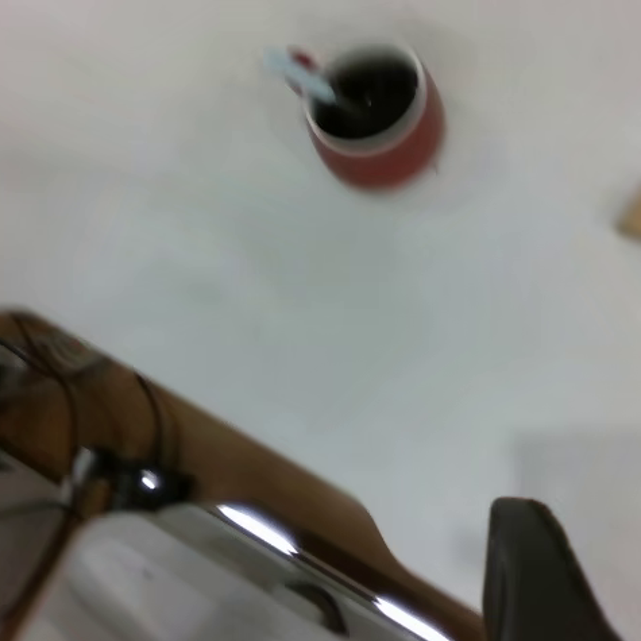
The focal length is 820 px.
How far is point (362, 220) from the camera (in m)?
0.63
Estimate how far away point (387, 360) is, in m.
0.61
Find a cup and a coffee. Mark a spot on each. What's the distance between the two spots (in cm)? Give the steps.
Cup: at (379, 142), depth: about 54.0 cm
Coffee: at (377, 88), depth: about 56.0 cm
Difference across the image: about 4.1 cm
Depth difference = 56.0 - 54.0 = 2.0 cm
Straight-line distance = sqrt(difference across the image^2 + depth difference^2) = sqrt(4.1^2 + 2.0^2) = 4.6 cm
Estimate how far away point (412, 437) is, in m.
0.60
